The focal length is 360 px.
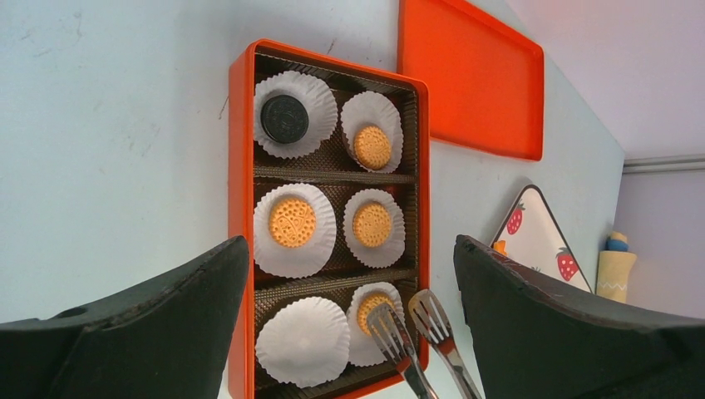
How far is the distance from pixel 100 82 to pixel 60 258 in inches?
5.31

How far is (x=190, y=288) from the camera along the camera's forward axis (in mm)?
96

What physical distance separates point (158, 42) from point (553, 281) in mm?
330

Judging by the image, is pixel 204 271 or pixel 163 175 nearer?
pixel 204 271

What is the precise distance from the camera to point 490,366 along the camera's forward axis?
0.110 m

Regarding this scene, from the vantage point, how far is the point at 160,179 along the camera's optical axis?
294 millimetres

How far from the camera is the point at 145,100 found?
288 mm

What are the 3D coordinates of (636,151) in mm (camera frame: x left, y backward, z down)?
(-663, -831, -116)

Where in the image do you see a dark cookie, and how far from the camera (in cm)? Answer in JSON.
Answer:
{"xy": [285, 119], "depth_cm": 34.1}

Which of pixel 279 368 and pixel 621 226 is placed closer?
pixel 279 368

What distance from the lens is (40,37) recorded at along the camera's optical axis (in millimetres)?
251

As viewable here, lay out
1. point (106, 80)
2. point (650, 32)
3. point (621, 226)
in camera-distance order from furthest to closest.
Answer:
1. point (621, 226)
2. point (650, 32)
3. point (106, 80)

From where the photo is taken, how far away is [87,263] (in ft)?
0.874

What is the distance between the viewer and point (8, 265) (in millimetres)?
242

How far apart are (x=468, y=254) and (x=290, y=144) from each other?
0.252m

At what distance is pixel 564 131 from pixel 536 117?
0.367ft

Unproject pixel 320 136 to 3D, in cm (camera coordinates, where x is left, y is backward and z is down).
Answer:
(3.3, -35.1, -6.3)

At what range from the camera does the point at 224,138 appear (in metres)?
0.324

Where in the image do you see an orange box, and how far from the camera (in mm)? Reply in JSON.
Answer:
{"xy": [242, 166], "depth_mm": 286}
